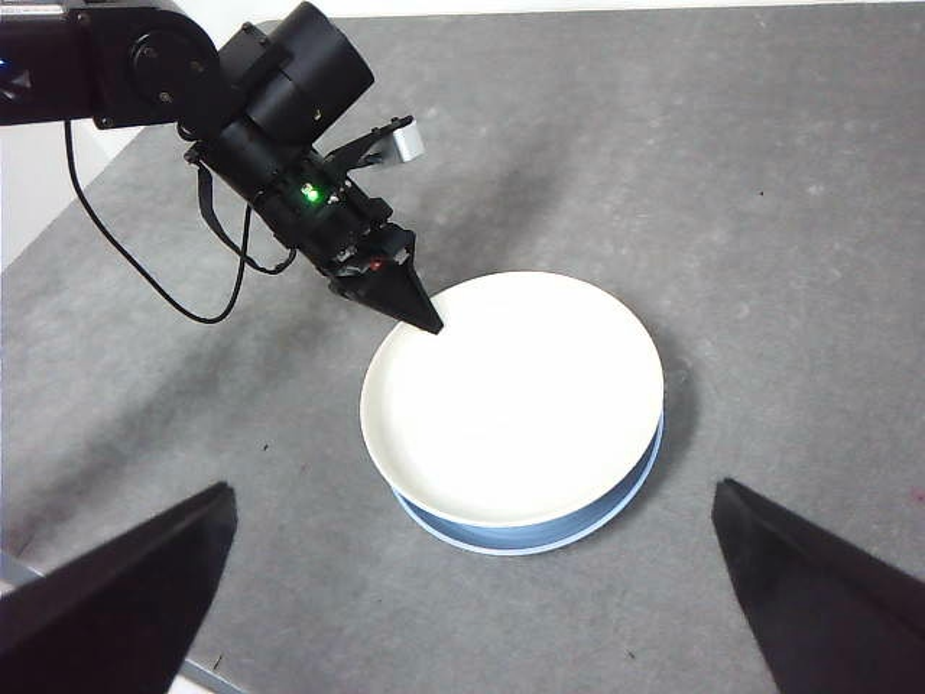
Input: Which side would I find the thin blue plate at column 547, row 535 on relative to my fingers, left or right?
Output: right
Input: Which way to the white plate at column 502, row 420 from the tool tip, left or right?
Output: right
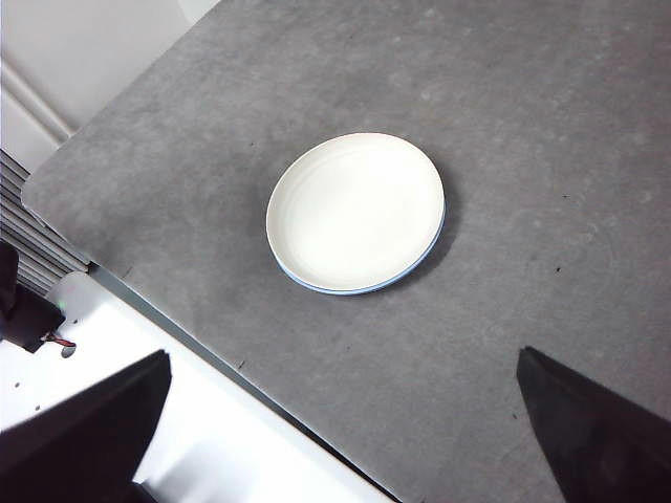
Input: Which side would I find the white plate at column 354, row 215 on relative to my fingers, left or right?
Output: right
